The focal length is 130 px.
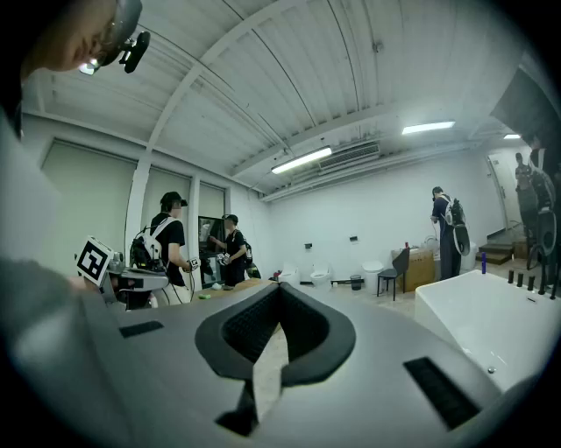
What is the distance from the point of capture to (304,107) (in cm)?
148.8

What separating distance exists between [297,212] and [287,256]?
1260 mm

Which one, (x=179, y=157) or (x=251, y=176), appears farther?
(x=251, y=176)

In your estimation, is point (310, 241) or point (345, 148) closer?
point (345, 148)

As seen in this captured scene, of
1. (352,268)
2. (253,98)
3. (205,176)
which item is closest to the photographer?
(253,98)

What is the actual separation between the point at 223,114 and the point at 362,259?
368.7 cm

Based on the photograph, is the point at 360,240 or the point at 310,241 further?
the point at 310,241

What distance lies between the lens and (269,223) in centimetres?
389.2

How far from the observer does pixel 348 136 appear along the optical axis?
6.806ft

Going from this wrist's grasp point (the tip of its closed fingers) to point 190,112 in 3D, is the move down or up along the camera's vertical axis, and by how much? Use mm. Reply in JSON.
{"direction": "up", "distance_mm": 1497}

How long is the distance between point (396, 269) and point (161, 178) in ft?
13.10

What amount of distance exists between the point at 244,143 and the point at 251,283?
2.23m

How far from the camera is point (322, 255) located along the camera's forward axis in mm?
3132

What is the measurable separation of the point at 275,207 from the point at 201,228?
222.7 cm

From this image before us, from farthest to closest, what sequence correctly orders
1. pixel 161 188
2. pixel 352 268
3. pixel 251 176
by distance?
1. pixel 251 176
2. pixel 352 268
3. pixel 161 188

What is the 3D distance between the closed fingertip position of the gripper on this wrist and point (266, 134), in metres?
2.35

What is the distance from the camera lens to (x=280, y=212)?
390.1 cm

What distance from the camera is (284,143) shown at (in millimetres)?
1862

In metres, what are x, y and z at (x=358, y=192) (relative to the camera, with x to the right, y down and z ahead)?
(1.805, -0.657, 2.873)

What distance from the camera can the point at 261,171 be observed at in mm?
2985

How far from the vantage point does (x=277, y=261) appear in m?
3.73

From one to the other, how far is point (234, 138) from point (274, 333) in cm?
290.1

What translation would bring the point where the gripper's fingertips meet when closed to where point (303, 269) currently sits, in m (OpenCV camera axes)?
(0.571, 1.207, 3.197)

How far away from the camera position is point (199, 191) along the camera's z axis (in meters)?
2.40

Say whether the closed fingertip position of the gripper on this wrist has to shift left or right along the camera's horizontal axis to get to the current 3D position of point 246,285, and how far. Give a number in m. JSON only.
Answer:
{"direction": "left", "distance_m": 0.447}

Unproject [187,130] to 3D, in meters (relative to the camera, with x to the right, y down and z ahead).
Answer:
(-1.434, -1.362, 1.532)

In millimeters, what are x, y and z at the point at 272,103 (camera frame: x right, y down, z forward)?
(-127, -1530, 1404)
